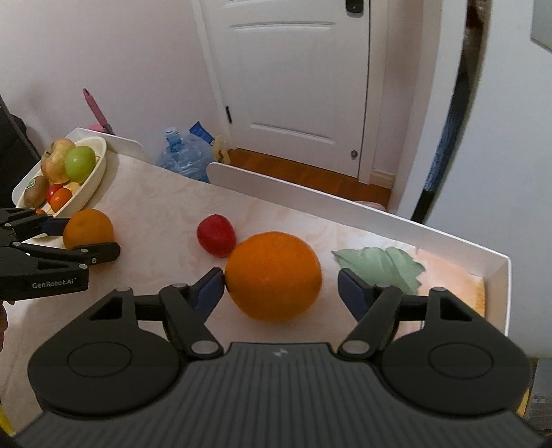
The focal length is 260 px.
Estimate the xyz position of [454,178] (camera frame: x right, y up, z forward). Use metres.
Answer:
(0.156, 0.031, 0.190)

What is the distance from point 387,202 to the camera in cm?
117.7

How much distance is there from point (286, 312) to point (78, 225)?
0.668 ft

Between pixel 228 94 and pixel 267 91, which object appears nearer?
pixel 267 91

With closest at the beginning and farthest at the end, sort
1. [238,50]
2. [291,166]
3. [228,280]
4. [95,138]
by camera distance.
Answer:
[228,280] < [95,138] < [238,50] < [291,166]

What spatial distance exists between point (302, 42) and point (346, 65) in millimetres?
200

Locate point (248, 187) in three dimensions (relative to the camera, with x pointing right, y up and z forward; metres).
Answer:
(-0.027, 0.022, 0.224)

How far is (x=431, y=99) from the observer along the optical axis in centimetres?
15.6

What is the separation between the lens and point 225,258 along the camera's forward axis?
201 millimetres

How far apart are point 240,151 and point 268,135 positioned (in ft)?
0.846

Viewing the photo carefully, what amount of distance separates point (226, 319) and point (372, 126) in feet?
3.429

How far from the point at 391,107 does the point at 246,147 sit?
892 mm

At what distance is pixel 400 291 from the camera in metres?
0.087

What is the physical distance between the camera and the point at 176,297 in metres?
0.083

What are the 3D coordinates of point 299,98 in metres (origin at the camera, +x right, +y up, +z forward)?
(0.093, 0.521, 1.080)

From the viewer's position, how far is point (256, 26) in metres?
0.881

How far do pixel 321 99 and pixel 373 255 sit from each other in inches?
39.86

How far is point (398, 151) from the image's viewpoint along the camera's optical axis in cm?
103.5

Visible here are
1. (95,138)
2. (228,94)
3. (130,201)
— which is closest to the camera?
(130,201)

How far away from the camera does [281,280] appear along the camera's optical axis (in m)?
0.120

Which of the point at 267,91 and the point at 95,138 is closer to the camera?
the point at 95,138

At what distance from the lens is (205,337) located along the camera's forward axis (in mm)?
62

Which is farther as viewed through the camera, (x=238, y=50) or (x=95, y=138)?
(x=238, y=50)
